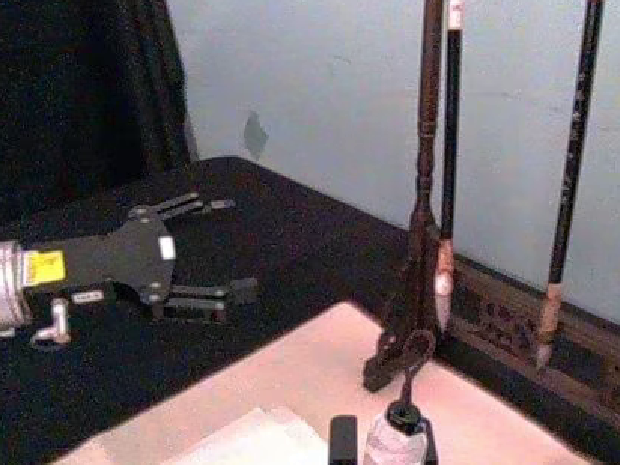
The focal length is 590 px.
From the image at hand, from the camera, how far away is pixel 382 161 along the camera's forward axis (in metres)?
0.69

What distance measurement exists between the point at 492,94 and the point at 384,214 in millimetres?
231

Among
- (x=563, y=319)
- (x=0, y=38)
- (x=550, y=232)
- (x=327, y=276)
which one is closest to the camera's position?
(x=563, y=319)

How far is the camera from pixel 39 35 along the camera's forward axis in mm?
914

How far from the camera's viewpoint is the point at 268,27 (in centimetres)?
76.9

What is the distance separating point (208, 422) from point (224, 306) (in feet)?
0.37

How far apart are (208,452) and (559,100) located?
0.39 m

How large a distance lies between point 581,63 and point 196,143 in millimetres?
869

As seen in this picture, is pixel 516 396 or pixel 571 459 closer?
pixel 571 459

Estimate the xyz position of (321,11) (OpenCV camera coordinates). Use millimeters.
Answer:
(14, -252, 679)

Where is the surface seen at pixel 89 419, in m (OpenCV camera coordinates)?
(-0.172, 0.147, 0.474)

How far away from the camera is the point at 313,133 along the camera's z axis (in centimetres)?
78.1

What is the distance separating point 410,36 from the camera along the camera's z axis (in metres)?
0.59

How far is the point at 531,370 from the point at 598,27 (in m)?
0.22

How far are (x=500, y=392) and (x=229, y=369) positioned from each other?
0.731 ft

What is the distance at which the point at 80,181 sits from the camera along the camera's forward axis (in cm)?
102.0

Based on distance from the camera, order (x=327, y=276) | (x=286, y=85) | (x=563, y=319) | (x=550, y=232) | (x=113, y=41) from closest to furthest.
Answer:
(x=563, y=319)
(x=550, y=232)
(x=327, y=276)
(x=286, y=85)
(x=113, y=41)

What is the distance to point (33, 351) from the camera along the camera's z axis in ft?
1.85

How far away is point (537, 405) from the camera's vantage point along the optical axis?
0.42m

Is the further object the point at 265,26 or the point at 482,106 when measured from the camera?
the point at 265,26

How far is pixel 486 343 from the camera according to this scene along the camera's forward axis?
1.343 ft

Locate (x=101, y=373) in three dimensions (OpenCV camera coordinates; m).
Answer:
(-0.179, 0.122, 0.521)

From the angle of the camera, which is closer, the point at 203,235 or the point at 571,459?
the point at 571,459
